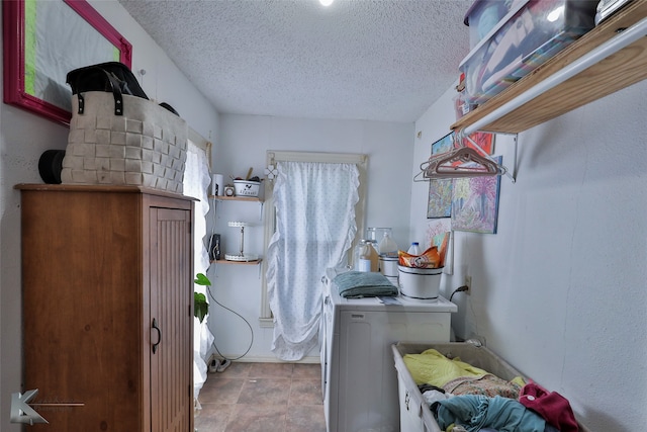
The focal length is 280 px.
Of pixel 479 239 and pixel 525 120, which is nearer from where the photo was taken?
pixel 525 120

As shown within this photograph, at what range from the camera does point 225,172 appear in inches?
107

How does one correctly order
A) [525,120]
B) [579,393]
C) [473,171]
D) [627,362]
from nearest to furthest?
[627,362]
[579,393]
[525,120]
[473,171]

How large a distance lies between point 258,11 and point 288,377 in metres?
2.71

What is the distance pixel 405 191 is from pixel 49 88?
100 inches

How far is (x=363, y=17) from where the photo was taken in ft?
4.31

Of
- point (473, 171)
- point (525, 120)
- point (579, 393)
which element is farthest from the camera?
point (473, 171)

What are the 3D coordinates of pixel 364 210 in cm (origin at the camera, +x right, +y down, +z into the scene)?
(41, -5, 277)

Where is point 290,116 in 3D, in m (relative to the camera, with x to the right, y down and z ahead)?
(-0.32, -0.96, 2.72)

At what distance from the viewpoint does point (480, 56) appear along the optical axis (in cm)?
96

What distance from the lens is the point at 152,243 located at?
0.94m

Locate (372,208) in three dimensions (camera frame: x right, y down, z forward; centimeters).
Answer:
(49, -7, 279)

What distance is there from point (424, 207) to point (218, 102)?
2.01 metres

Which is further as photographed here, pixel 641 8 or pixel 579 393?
pixel 579 393

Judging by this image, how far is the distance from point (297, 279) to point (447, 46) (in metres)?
2.16

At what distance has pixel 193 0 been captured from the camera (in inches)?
48.8

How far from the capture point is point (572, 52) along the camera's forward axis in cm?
65

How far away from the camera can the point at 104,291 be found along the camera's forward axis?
876 millimetres

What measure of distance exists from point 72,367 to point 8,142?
0.72 meters

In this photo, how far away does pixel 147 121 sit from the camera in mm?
933

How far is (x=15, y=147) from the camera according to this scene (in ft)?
2.85

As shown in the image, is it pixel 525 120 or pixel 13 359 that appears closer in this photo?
pixel 13 359

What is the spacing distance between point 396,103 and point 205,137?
1635 mm
